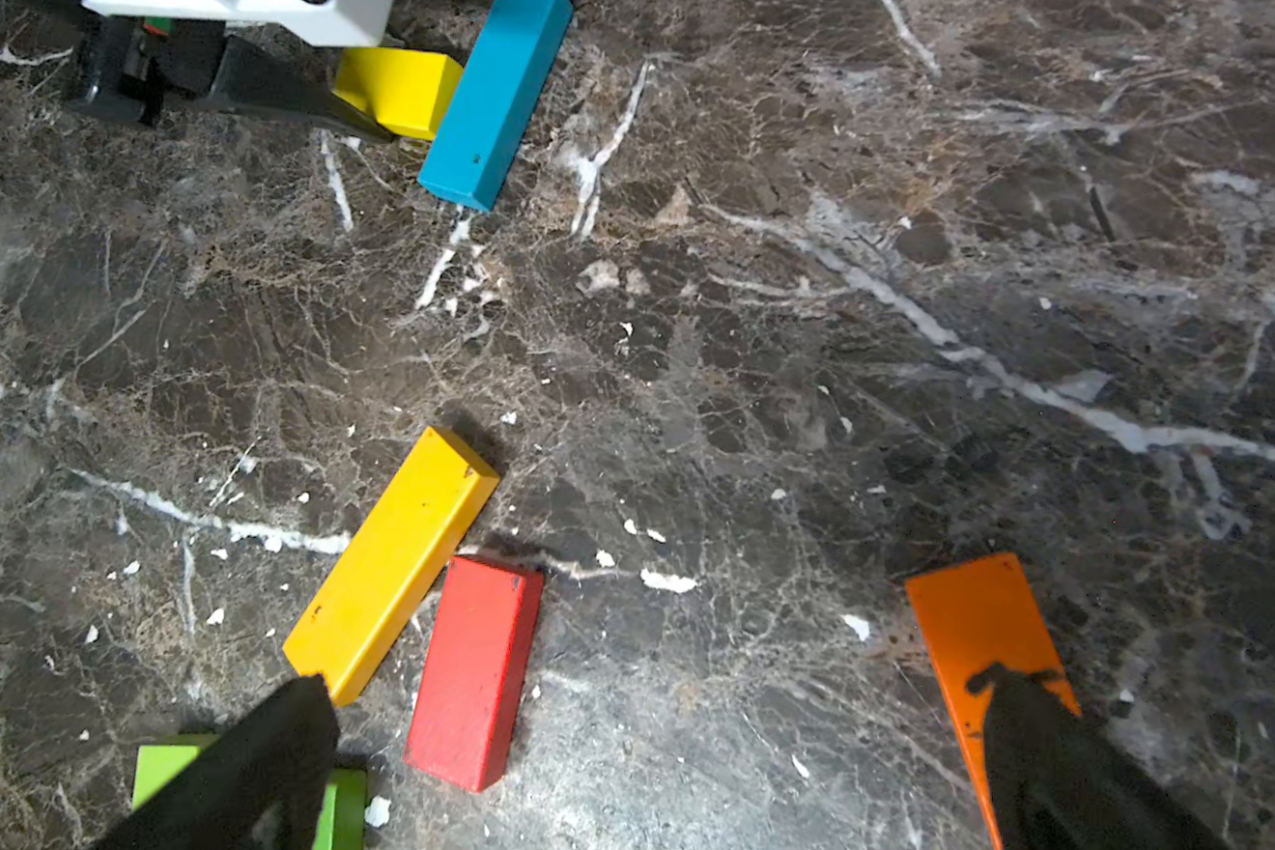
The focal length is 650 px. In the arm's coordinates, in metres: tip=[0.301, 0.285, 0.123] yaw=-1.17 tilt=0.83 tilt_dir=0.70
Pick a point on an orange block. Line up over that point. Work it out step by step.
Orange block: pixel (971, 614)
Where the gripper would land: (763, 636)
Gap right in the picture ≈ 0.056 m
Gap up in the picture ≈ 0.008 m
Picture right, in the arm's axes = (cos(yaw), sin(yaw)) = (cos(-1.17), sin(-1.17)) = (0.390, -0.921)
Picture up, in the arm's axes = (-sin(yaw), cos(yaw)) = (0.921, 0.390)
Move = gap right × picture right + gap up × picture up = 0.056 × (0.390, -0.921) + 0.008 × (0.921, 0.390) = (0.029, -0.048) m
New position = tip + move = (0.301, 0.285) + (0.029, -0.048) = (0.330, 0.237) m
Length of the move = √(0.029² + (-0.048)²) = 0.056 m
Lined up before the move (within 0.02 m)? 0.056 ≥ 0.02, so no
